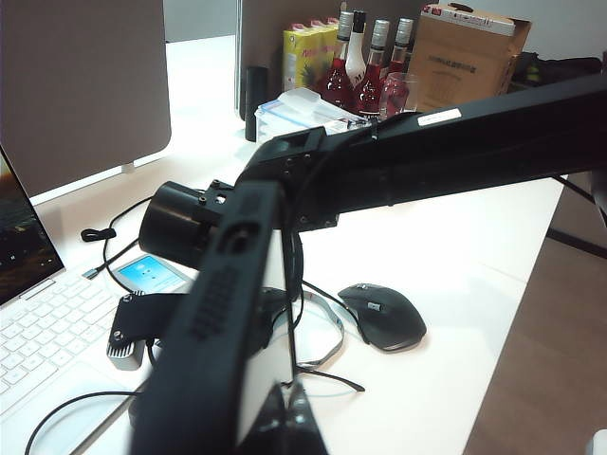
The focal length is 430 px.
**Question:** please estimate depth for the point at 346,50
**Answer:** Somewhere near 99.0 cm.

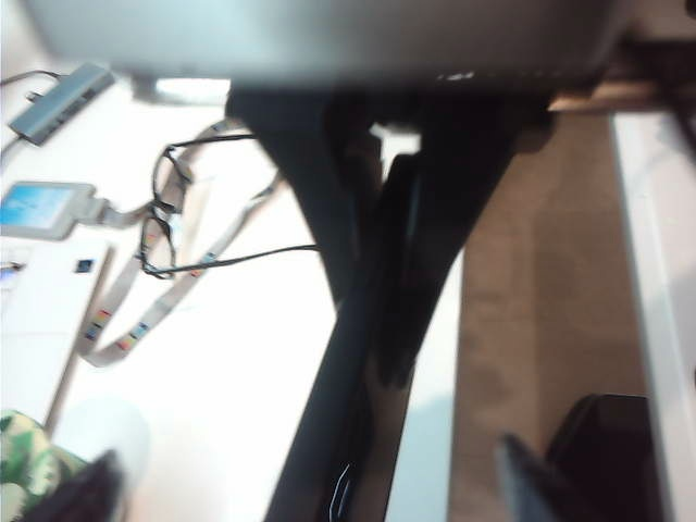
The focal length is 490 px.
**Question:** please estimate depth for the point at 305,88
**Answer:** Somewhere near 11.2 cm.

